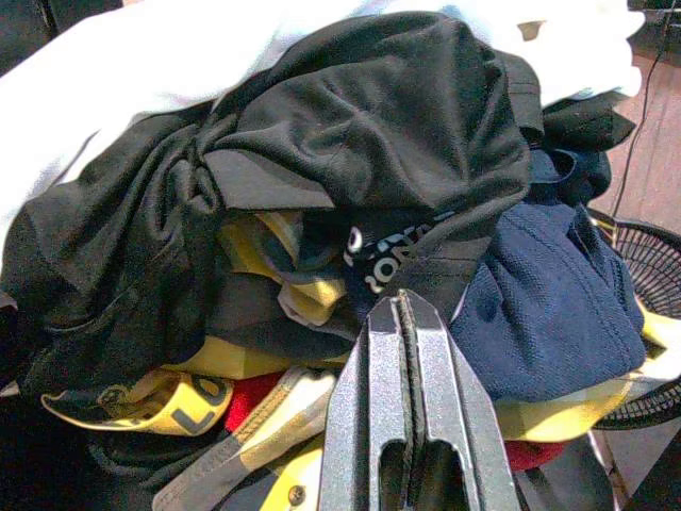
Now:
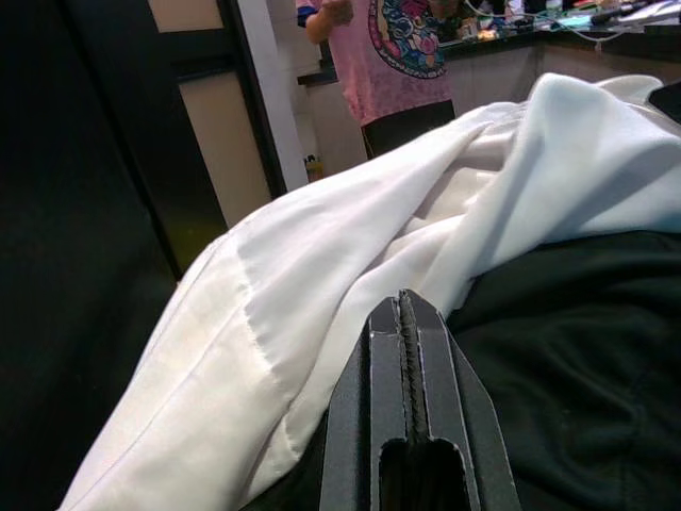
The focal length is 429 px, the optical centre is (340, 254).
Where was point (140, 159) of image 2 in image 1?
out of view
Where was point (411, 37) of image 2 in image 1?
out of view
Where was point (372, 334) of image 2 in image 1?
on the gripper
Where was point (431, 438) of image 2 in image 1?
on the gripper
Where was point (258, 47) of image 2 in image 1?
out of view
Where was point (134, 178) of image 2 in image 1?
out of view
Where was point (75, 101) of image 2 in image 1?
out of view
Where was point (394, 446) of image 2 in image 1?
on the gripper
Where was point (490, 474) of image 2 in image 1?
on the gripper
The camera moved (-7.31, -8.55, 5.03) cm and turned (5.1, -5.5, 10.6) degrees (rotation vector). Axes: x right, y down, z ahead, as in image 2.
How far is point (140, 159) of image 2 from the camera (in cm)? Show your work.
Match in image 1: out of view, so can't triangulate
Estimated depth ≈ 31.6 cm
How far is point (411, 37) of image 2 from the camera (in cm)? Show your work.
Match in image 1: out of view, so can't triangulate
Estimated depth ≈ 112.2 cm
